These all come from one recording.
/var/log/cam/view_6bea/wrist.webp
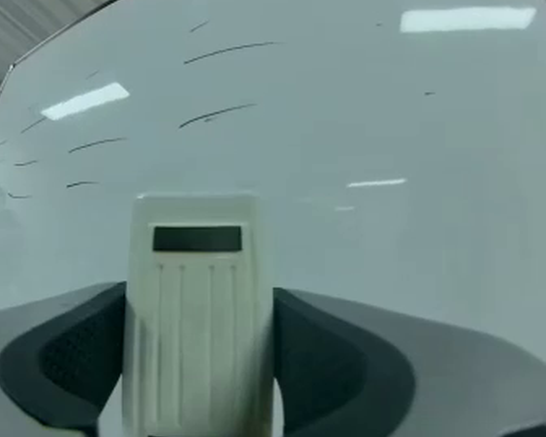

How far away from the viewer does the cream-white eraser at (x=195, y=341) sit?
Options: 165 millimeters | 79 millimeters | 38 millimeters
79 millimeters
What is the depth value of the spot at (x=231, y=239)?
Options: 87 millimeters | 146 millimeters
87 millimeters
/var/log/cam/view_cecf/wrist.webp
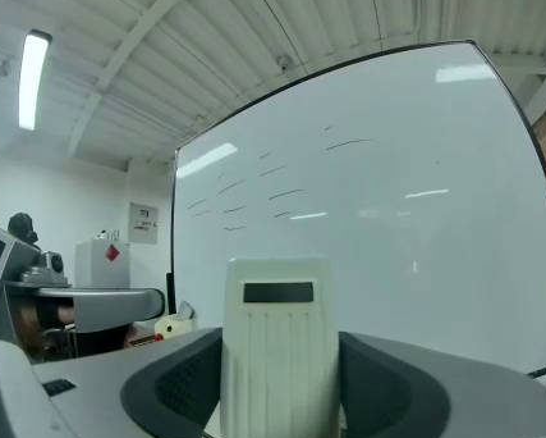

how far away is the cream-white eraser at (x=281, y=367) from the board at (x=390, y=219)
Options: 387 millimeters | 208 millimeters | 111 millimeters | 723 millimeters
387 millimeters
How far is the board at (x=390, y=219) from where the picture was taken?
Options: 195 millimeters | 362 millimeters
362 millimeters
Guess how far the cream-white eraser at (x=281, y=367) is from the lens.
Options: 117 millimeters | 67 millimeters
67 millimeters
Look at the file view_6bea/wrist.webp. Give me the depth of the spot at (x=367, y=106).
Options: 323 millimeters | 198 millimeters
198 millimeters
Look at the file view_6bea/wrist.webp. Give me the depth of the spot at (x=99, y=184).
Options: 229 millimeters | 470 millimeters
229 millimeters
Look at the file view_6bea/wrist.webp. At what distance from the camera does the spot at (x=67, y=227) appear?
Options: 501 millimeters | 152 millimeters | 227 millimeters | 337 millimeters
227 millimeters
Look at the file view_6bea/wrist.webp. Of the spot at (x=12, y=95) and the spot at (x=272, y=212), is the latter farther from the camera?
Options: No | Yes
No
